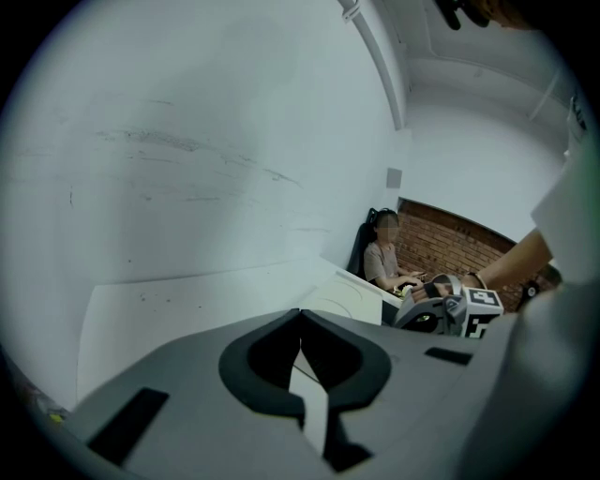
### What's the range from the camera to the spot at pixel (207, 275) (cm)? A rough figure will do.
32 centimetres.

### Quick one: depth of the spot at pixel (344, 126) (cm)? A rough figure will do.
52 centimetres.

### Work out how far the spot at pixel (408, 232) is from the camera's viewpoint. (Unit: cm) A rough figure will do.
143 centimetres.

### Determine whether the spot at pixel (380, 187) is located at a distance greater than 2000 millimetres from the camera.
No.

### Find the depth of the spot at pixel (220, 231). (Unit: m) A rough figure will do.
0.32 metres.

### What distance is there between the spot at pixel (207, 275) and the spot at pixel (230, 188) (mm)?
224 millimetres.

